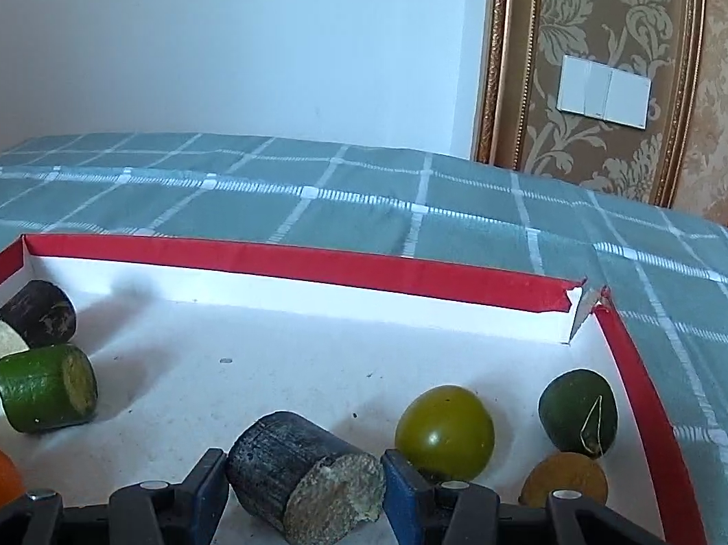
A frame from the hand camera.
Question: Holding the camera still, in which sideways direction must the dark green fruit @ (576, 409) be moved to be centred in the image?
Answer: Left.

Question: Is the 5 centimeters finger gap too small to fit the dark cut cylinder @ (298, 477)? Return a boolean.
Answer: False

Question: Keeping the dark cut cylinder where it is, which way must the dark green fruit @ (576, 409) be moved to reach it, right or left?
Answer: Left.

